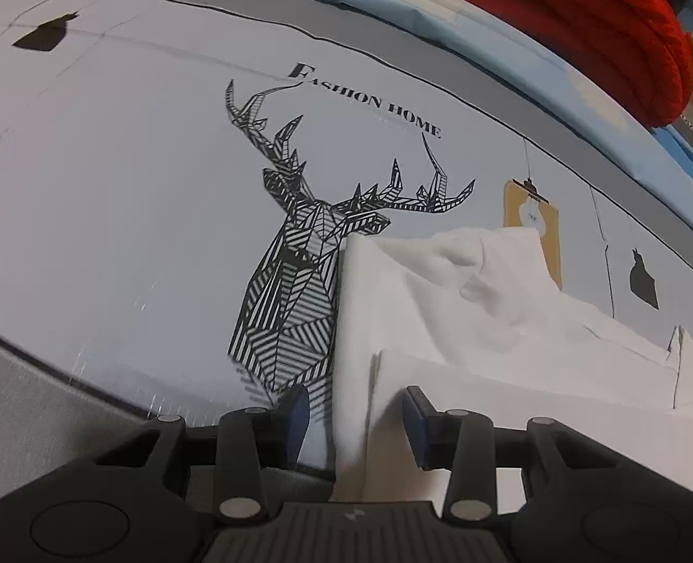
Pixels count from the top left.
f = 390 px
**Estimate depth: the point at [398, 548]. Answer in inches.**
1.9 in

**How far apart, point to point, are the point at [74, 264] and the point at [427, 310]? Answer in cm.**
18.3 cm

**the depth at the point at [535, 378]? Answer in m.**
0.211 m

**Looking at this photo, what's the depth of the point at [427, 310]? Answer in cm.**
19.6 cm

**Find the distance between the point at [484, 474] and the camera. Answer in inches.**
2.7 in

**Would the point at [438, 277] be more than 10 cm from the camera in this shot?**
Yes

